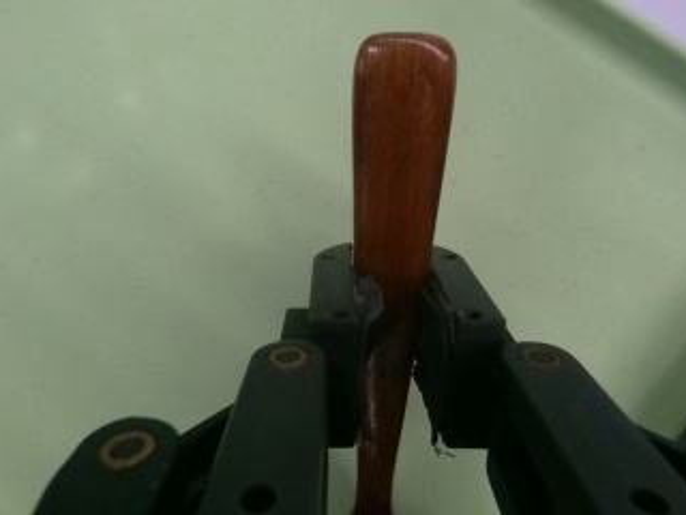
How far off is pixel (179, 451) from whoever took this picture?
(1) 12.7 centimeters
(2) 5.9 centimeters
2

what depth is pixel (239, 170) at
(1) 15.9 centimeters
(2) 23.2 centimeters
(3) 33.8 centimeters
(4) 49.2 centimeters
1

Which is nearer in depth, pixel (103, 305) or pixel (562, 385)?
(1) pixel (103, 305)
(2) pixel (562, 385)
2

Need depth of pixel (269, 110) from the camera.
(1) 5.2 centimeters
(2) 3.0 centimeters
(3) 9.1 centimeters
(4) 15.8 centimeters
4

